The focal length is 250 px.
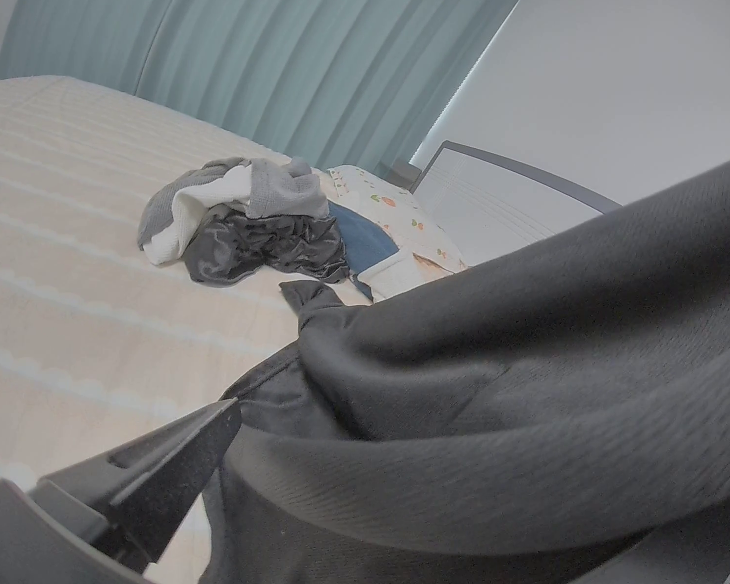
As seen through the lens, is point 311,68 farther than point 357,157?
No

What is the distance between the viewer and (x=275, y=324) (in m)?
0.283

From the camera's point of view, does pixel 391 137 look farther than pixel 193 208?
Yes

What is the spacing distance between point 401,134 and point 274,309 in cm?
154.9

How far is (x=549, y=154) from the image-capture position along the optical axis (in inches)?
25.32

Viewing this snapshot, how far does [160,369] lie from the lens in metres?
0.167

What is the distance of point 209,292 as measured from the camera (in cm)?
25.9

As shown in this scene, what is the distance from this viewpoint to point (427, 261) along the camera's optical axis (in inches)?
31.47

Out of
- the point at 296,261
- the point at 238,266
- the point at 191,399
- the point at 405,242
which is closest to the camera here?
the point at 191,399

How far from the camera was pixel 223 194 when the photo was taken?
0.815ft

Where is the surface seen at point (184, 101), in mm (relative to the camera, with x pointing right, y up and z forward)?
(-1002, 1056, 1002)

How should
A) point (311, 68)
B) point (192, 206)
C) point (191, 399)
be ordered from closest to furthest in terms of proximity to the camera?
point (191, 399), point (192, 206), point (311, 68)

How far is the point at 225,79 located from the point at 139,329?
5.041 ft

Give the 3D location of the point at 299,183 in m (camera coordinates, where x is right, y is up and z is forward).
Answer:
(-0.089, 0.147, 0.323)

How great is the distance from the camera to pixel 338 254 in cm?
41.1

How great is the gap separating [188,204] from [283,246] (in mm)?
144

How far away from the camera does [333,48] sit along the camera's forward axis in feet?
3.329

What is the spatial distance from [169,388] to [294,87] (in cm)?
154.2

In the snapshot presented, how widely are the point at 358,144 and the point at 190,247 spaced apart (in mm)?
1463

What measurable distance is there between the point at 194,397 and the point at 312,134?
151.8cm

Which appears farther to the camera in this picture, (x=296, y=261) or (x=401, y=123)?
(x=401, y=123)

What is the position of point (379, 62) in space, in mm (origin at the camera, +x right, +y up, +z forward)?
(96, 1278, 1110)

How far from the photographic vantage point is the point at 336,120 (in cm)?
127.8
